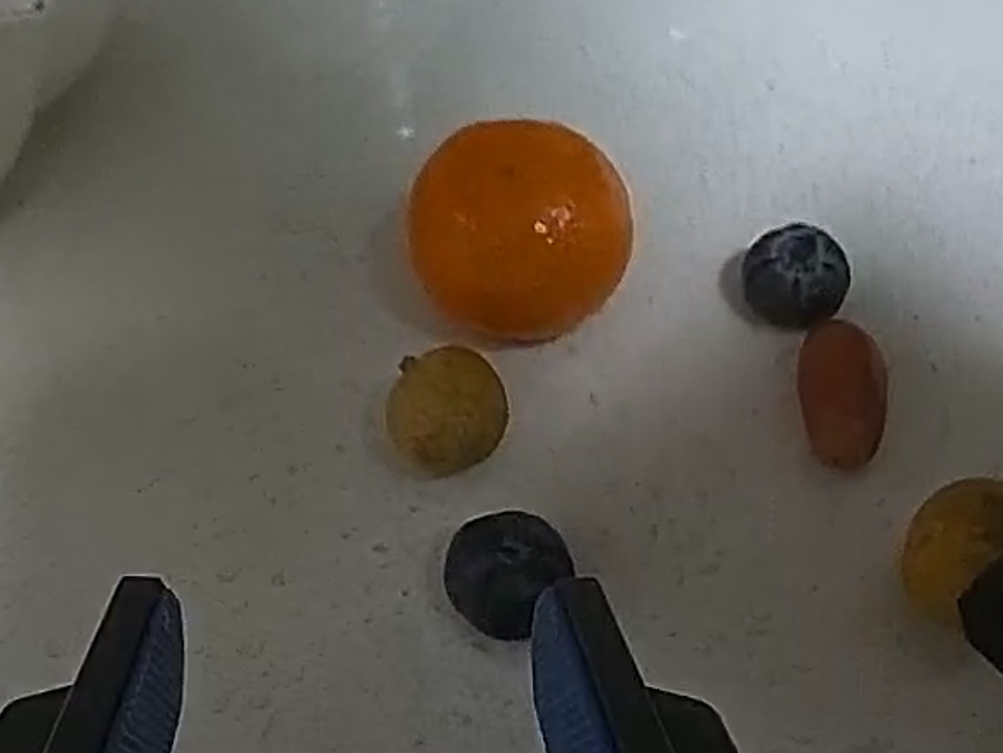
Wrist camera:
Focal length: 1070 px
Is the brownish longan less broad than 6 cm?
a. Yes
b. No

a. Yes

Which way, up or down in the image, would the yellow-brown fruit at x=972, y=536 have to slide to end up at the brownish longan?
a. down
b. up

b. up

To bring the reddish oval fruit at x=842, y=392 over to the yellow-brown fruit at x=972, y=536, does the robot need to move it down or up in the image?
a. up
b. down

b. down

If the brownish longan stays put, which way does the yellow-brown fruit at x=972, y=536 go to reach it, right or left?
a. right
b. left

b. left

